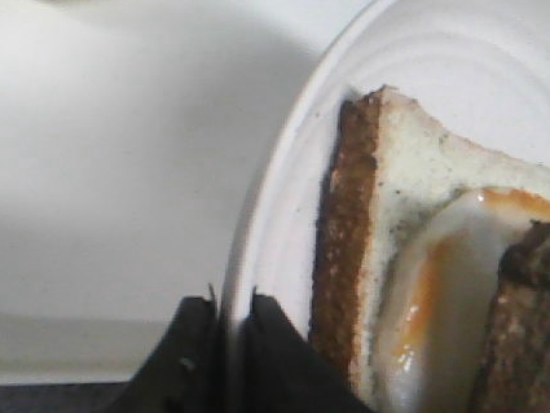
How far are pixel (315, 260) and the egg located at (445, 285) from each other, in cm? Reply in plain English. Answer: The distance from pixel (315, 260) to the egg located at (445, 285) is 3.1 centimeters.
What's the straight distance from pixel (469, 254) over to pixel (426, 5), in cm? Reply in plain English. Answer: distance from pixel (469, 254) to pixel (426, 5) is roughly 6.6 centimeters
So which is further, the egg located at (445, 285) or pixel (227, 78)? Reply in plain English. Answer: Measured from the camera, the farther of the egg located at (445, 285) and pixel (227, 78) is pixel (227, 78).
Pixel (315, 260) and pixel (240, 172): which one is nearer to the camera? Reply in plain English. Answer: Of pixel (315, 260) and pixel (240, 172), the camera is closer to pixel (315, 260).
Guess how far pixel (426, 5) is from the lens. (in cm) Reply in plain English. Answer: From the lens, pixel (426, 5) is about 16.4 centimeters away.
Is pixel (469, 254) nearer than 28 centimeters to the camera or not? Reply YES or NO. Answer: YES.
